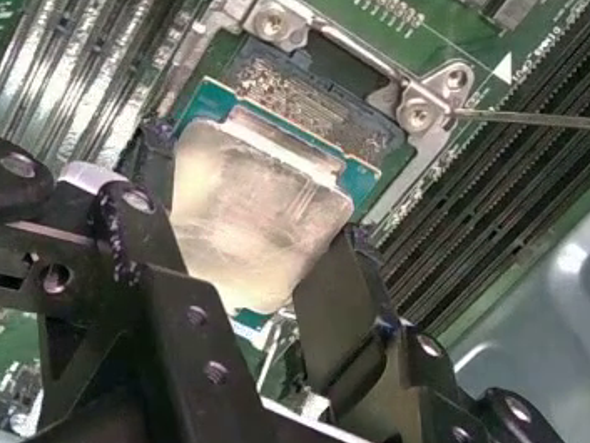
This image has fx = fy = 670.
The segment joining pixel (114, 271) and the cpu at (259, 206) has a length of 54 mm.
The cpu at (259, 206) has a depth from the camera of 146 mm.
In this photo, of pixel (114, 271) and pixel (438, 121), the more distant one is pixel (438, 121).
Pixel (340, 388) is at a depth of 127 mm.
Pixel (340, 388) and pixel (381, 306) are 18 mm apart.
